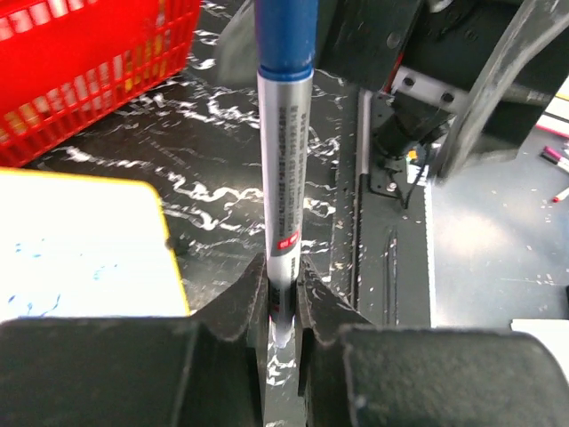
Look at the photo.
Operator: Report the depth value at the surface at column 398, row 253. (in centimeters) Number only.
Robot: 53.3
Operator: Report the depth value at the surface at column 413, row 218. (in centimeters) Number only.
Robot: 56.4
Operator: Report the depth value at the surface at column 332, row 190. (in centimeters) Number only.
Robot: 54.0
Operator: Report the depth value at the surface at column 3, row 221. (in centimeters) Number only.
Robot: 28.1
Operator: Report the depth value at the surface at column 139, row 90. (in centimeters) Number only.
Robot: 47.2
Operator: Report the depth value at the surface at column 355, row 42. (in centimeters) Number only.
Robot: 16.6
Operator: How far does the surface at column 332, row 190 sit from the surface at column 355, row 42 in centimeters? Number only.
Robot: 37.8
